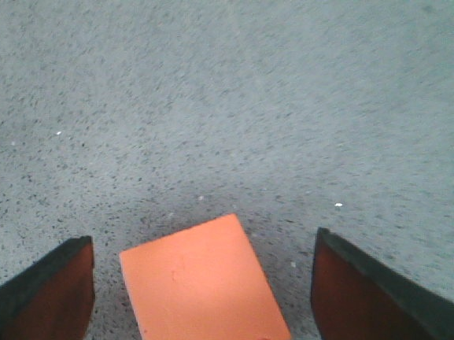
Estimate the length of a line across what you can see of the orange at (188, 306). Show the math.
Real size ≈ 6.1 cm
Opposite edges: (137, 324), (267, 279)
Apparent size = √((267 - 137)² + (324 - 279)²) = 138 px
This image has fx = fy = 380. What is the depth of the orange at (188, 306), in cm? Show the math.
Distance from the camera = focal length · real size / apparent size = 380 · 6.1 / 138 = 16.8 cm
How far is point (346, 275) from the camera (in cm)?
9.4
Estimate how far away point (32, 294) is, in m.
0.08
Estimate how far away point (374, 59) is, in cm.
34.3
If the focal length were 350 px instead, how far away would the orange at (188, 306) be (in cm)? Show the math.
Distance from the camera = focal length · real size / apparent size = 350 · 6.1 / 138 = 15.5 cm
